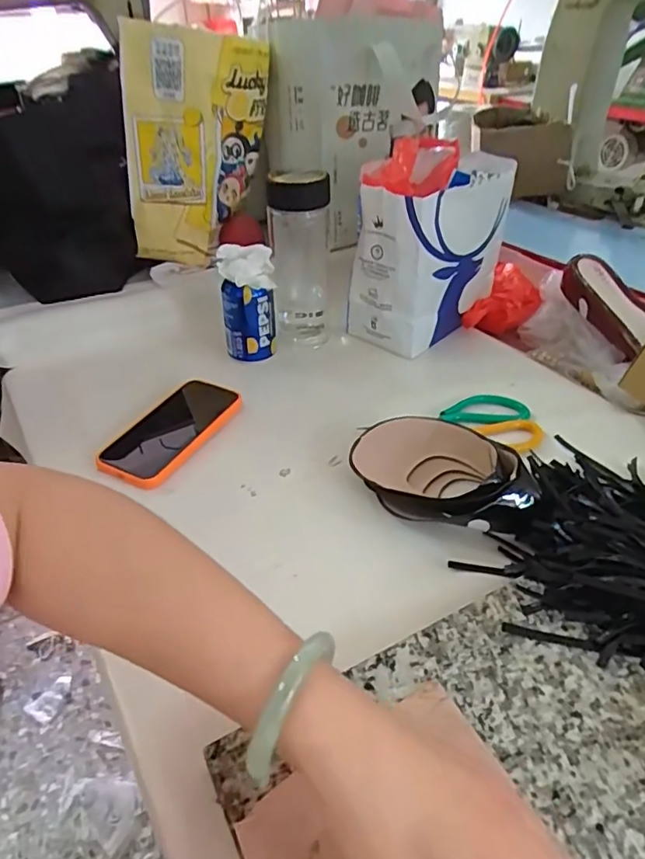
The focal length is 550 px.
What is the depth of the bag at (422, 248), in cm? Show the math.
Endpoints: (454, 140), (411, 359)
Real size ≈ 30.0 cm
Size in the image = √((454 − 411)² + (359 − 140)²) = 223 px
Depth = focal length × real size / size in the image = 550 × 30.0 / 223 = 74.0 cm
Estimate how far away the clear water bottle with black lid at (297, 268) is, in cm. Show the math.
Endpoints: (297, 172), (297, 342)
Real size ≈ 22.0 cm
Size in the image = 342 − 172 = 170 px
Depth = focal length × real size / size in the image = 550 × 22.0 / 170 = 71.2 cm
